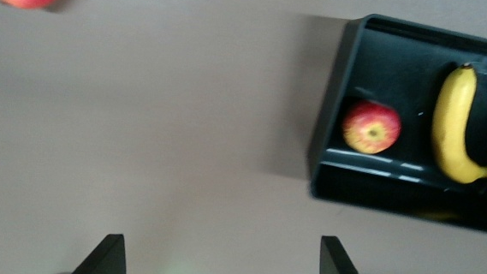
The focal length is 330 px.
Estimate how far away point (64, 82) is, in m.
0.510
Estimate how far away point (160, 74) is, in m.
0.498
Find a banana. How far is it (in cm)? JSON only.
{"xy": [457, 125], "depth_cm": 46.2}
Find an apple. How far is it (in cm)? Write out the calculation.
Position in the image: (371, 127)
Edges: (345, 115), (396, 140)
Size in pixels = sqrt((396 - 345)^2 + (140 - 115)^2) = 57 px
Real size: about 7.6 cm
Depth = focal length * real size / size in pixels = 330 * 7.6 / 57 = 44.0 cm
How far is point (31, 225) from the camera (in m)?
0.609
